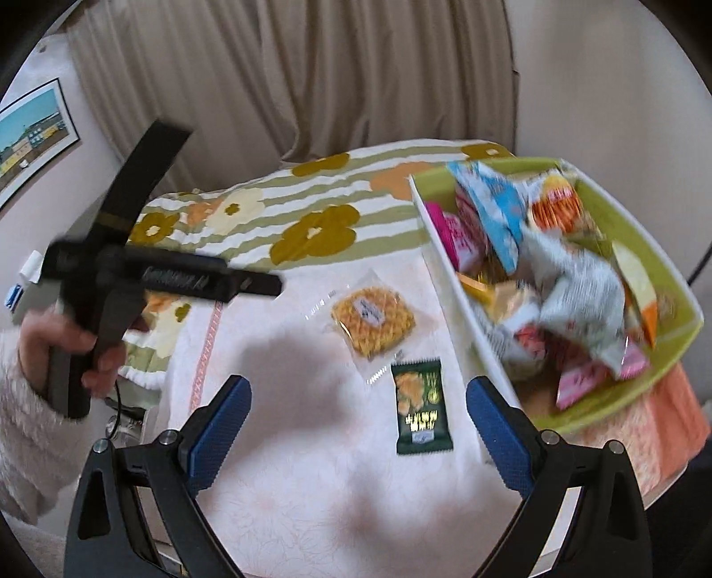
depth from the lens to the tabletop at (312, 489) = 0.229m.
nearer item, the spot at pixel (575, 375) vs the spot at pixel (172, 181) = The spot at pixel (575, 375).
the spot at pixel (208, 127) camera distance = 0.994m.
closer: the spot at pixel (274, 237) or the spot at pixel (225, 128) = The spot at pixel (274, 237).
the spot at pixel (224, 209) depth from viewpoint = 0.999m.
